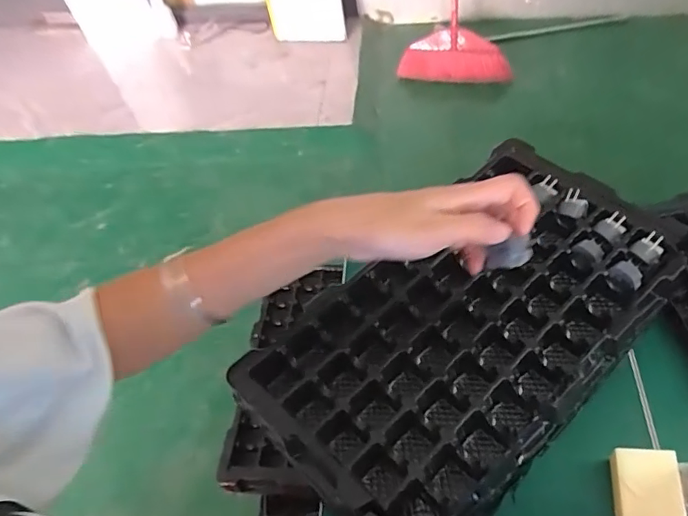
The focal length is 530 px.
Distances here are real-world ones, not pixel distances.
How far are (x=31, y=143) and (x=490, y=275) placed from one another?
2335 mm

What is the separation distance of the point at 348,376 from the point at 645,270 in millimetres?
266

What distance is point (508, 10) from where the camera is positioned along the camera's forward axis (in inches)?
95.86

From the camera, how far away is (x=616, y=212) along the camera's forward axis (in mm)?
446

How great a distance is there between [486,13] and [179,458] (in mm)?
2217

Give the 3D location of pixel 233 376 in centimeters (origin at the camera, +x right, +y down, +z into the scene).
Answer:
(-7.9, 9.0, 41.8)

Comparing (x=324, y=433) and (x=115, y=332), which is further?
(x=115, y=332)

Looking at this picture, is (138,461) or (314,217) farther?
(138,461)

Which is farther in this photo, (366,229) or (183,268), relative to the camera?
(183,268)

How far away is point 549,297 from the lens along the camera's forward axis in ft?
1.424

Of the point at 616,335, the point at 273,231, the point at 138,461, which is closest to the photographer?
the point at 273,231

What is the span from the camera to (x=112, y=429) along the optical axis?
4.777 ft

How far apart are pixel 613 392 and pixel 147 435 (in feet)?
4.180

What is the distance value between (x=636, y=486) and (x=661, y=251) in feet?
0.655

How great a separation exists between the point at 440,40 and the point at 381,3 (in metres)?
0.580

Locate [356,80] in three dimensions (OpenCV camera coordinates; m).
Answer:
(0.069, -0.714, 2.220)

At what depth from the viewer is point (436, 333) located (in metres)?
0.422

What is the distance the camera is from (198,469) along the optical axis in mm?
1406

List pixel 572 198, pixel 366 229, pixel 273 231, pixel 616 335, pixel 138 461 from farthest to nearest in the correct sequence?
pixel 138 461 → pixel 572 198 → pixel 616 335 → pixel 273 231 → pixel 366 229

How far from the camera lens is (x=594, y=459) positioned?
42.7 cm

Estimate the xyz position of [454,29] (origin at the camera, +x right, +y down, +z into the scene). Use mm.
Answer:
(450, -901, 2109)

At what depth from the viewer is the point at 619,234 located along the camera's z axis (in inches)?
17.34

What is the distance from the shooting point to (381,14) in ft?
8.742
